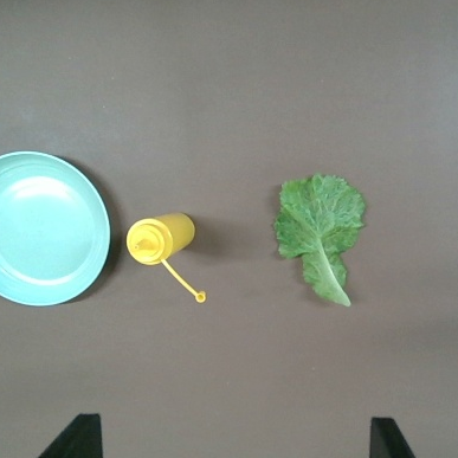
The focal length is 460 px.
Trimming a strip off just one side edge, which side, right or left, would you crop to cut out the leaf but keep the yellow squeeze bottle at (x=155, y=238)?
(A) left
(B) right
Answer: B
If this image were displayed mirrored, would the yellow squeeze bottle at (x=155, y=238) show up on the left or right half?
(A) left
(B) right
Answer: B
Hooking the leaf and towing it rightward across the picture would take it which way, toward the centre or away from the centre?
(A) away from the centre
(B) toward the centre
Answer: A
